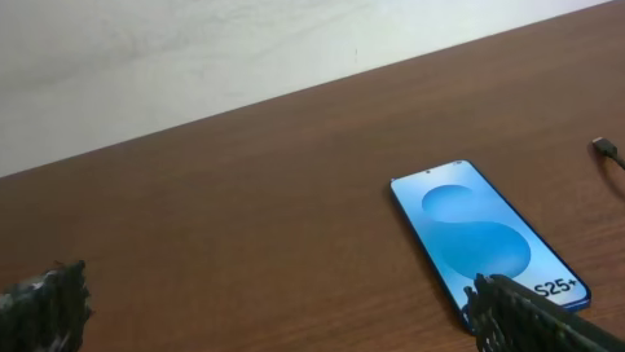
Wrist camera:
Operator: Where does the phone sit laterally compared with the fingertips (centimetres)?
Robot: 13cm to the right
